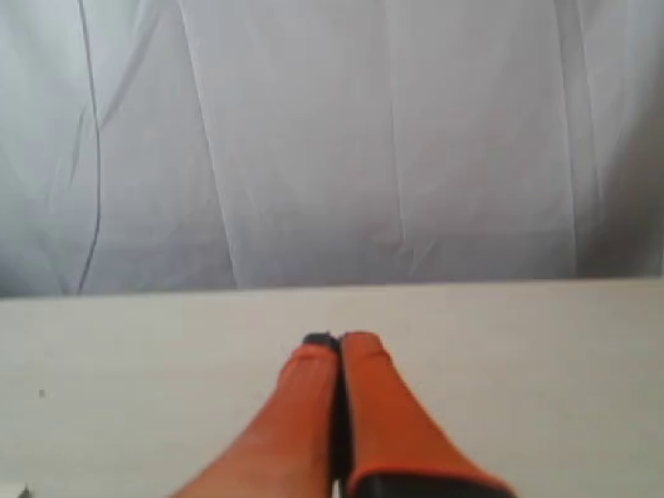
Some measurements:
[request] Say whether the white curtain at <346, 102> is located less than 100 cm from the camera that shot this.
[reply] yes
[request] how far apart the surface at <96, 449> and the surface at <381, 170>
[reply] 45.4 cm
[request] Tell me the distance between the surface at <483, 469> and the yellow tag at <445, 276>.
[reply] I can't spot any yellow tag.
